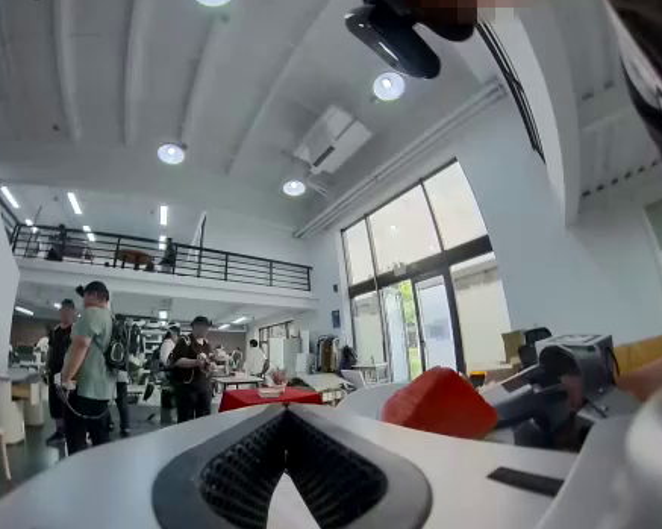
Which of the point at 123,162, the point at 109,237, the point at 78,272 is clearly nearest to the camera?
the point at 78,272

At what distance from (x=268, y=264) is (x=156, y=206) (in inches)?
147.23

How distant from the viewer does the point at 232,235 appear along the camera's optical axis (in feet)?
19.126

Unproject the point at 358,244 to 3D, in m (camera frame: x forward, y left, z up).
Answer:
(6.028, -0.707, 0.509)

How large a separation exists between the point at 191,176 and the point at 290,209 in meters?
3.042

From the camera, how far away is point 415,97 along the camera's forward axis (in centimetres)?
441.6

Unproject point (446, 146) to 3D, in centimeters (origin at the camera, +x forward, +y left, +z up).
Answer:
(433.8, -235.2, 236.1)

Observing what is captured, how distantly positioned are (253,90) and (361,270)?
4740mm

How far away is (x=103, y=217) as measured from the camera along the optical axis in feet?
15.720

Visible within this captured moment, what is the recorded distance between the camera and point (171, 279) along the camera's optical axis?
4.057 meters

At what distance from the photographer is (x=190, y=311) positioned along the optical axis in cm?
527.6

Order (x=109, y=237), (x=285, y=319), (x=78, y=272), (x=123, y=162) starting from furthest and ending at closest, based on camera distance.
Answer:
(x=285, y=319)
(x=123, y=162)
(x=109, y=237)
(x=78, y=272)

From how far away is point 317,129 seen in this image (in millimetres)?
4362

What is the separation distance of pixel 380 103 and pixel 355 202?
2326 mm

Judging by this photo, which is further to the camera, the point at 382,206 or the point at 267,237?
the point at 267,237

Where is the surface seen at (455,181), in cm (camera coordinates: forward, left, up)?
(435.6, -246.7, 164.6)

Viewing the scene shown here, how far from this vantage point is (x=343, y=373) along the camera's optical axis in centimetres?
447.4

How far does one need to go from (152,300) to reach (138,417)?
2.693m

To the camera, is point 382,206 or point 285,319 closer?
point 382,206

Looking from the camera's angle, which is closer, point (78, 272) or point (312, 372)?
point (78, 272)

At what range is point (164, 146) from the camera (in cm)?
341.1

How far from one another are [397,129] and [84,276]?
726.4 cm

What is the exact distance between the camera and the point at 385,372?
458.9cm
